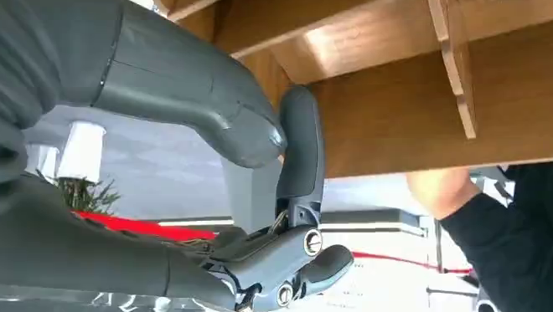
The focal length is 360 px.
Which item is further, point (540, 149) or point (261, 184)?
point (261, 184)

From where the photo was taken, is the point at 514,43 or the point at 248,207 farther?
the point at 248,207

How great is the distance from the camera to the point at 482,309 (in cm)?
165.6

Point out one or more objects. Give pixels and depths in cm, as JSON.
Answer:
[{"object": "card", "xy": [250, 196], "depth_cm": 128.9}]

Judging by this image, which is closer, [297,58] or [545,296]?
[297,58]

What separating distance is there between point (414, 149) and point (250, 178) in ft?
3.773

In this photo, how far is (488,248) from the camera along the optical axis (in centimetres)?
58.5

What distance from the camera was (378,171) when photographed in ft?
0.607

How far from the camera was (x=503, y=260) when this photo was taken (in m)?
0.576

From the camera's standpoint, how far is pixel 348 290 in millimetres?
5101

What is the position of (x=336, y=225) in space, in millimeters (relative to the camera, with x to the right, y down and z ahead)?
(903, 1054, 5453)

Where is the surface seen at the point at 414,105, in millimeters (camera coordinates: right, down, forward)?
(70, -25, 184)

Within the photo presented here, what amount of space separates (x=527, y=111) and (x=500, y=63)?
1.03 inches

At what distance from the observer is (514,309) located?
578 millimetres

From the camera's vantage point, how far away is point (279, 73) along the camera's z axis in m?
0.209

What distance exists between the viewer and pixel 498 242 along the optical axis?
580 mm

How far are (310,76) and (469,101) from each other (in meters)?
0.092

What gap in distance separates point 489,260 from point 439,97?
0.529 metres
